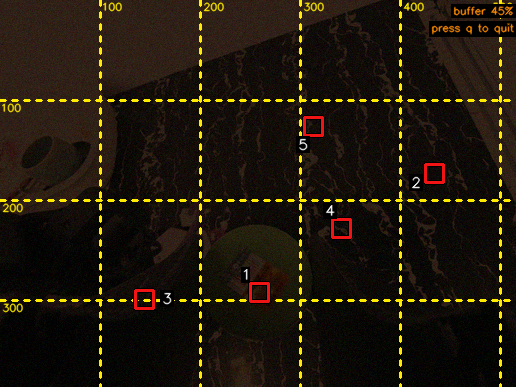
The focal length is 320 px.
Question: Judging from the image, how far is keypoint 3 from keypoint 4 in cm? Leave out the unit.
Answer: 42.5

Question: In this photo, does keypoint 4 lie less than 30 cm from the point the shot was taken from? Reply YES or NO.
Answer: NO

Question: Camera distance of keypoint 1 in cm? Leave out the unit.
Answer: 13.0

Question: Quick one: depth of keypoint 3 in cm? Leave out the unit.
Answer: 8.0

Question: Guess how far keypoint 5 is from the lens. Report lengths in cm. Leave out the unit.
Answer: 57.6

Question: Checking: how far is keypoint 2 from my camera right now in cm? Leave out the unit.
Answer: 46.6

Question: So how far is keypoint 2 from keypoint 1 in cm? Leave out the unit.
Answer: 43.1

